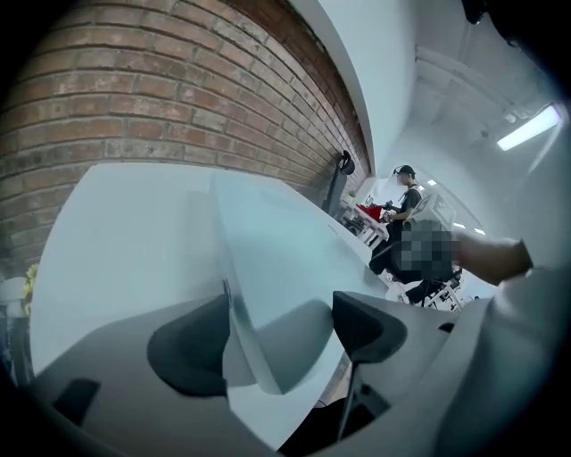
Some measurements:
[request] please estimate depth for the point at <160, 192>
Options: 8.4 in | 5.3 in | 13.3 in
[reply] 8.4 in
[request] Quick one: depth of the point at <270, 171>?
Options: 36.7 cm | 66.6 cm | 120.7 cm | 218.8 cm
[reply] 66.6 cm
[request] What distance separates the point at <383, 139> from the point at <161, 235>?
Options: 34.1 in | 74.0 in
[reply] 74.0 in
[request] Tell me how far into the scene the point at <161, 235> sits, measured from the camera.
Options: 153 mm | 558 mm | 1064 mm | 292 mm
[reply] 153 mm
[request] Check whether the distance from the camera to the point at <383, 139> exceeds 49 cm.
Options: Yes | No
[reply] Yes
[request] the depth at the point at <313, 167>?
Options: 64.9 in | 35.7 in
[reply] 35.7 in
